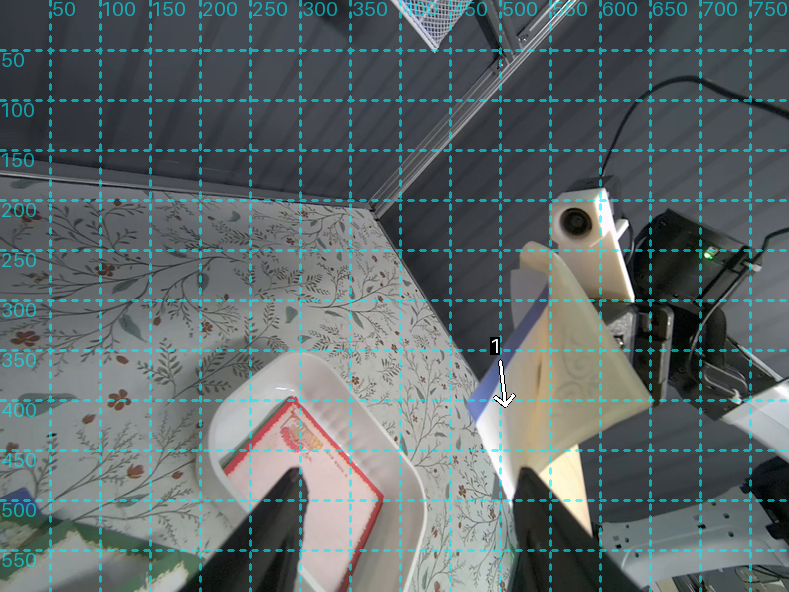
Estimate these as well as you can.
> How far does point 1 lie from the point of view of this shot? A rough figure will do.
14 centimetres.
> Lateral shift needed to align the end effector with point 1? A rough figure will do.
4 centimetres to the right.
